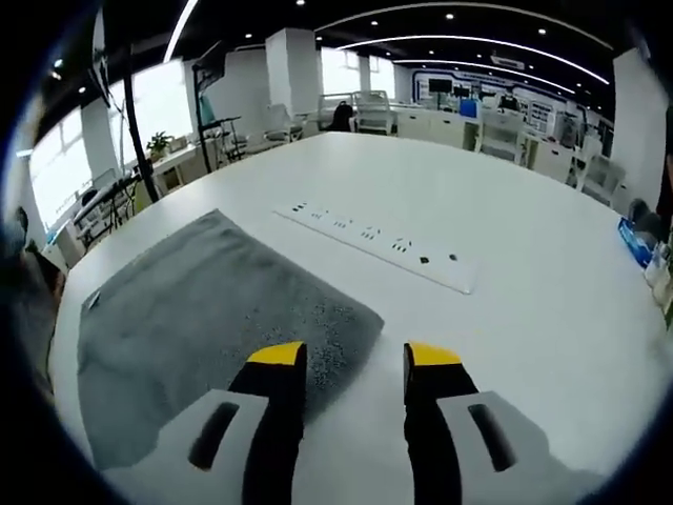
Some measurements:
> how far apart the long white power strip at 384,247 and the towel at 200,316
about 215mm
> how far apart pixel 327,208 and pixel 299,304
about 180mm
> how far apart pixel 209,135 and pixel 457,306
about 2688mm
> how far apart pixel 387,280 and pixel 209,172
about 2006mm
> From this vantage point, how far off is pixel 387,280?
about 210mm
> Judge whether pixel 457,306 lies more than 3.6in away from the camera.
yes
